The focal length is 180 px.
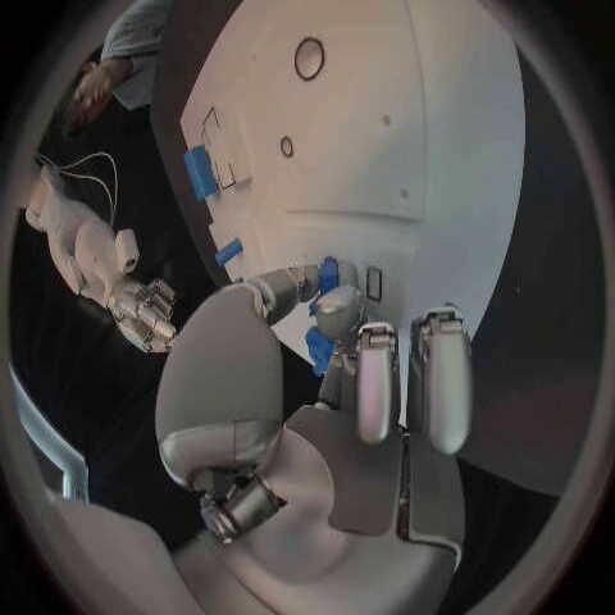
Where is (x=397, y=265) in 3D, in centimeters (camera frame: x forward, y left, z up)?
(10.6, -5.7, 2.3)

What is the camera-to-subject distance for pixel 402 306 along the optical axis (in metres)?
0.118

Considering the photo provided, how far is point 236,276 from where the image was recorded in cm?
26.6

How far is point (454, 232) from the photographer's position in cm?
7.5

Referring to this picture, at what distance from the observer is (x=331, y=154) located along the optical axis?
91 mm

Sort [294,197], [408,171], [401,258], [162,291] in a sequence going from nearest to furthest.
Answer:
[408,171] < [401,258] < [294,197] < [162,291]

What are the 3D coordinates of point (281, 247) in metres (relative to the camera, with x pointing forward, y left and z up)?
(0.166, 0.028, 0.047)

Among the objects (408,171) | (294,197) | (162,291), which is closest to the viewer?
(408,171)

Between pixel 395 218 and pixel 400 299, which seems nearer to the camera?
pixel 395 218

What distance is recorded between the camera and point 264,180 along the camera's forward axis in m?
0.133

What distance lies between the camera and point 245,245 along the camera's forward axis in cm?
20.5

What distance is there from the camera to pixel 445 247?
0.082m

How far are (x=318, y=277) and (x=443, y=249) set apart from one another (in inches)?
3.38

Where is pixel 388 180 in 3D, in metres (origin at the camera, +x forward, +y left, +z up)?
(0.081, -0.043, 0.057)

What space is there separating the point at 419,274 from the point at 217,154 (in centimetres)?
21.6

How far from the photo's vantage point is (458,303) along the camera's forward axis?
9.1 cm

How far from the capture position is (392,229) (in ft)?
0.316

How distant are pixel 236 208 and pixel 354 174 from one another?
0.145 metres

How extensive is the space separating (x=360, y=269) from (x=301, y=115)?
0.311ft

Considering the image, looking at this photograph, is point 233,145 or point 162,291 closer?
point 233,145

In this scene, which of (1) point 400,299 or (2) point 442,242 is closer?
(2) point 442,242

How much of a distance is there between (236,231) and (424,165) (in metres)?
0.205
